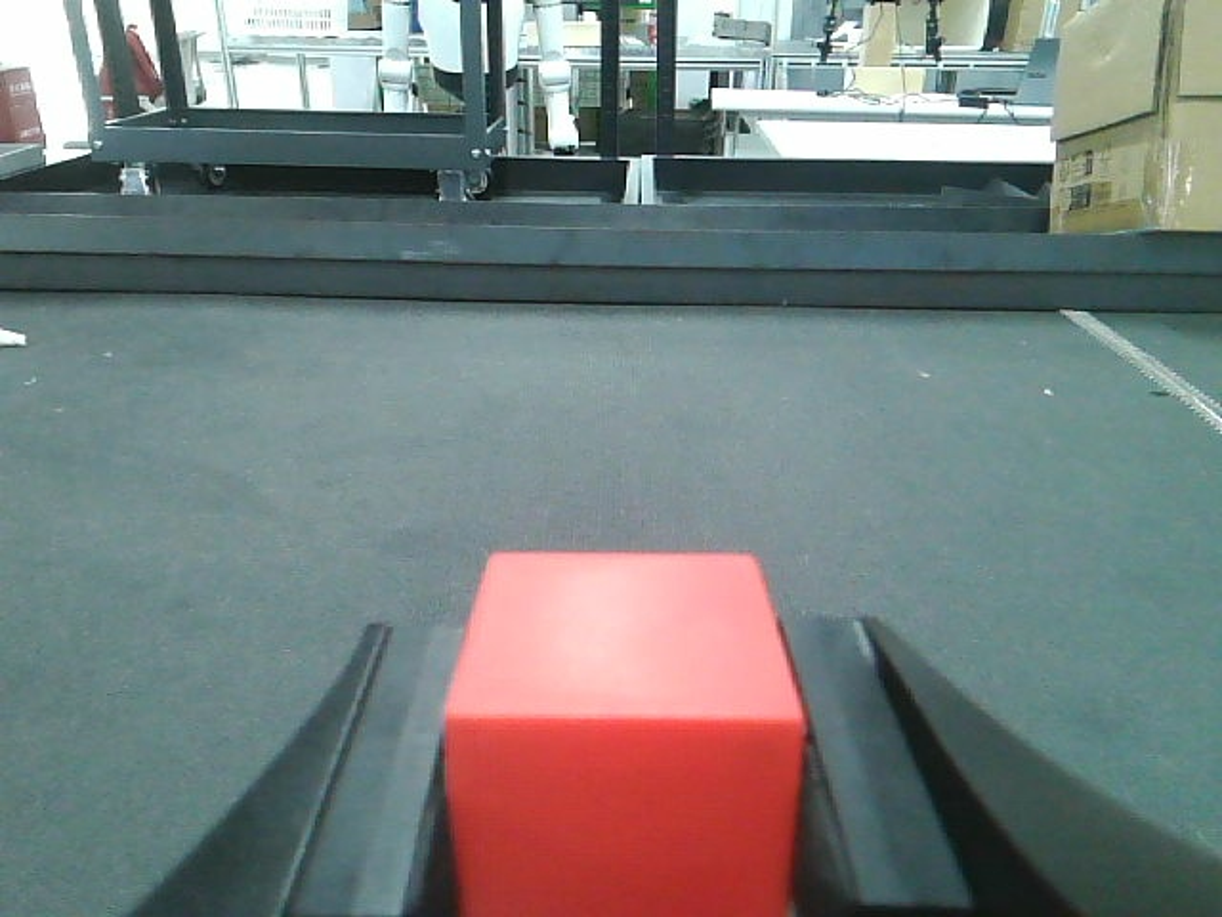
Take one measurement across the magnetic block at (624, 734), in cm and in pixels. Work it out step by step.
Physical size ≈ 3.6 cm
Edges: (443, 734), (808, 734)
Size in the image = 808 - 443 = 365 px
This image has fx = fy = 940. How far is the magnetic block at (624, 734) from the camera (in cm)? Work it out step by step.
Distance = focal length * physical size / size in the image = 940 * 3.6 / 365 = 9.3 cm
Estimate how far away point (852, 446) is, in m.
0.685
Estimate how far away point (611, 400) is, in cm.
75.5
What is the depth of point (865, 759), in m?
0.088
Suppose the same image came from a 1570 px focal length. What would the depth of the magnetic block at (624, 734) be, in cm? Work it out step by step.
Distance = focal length * physical size / size in the image = 1570 * 3.6 / 365 = 15.5 cm
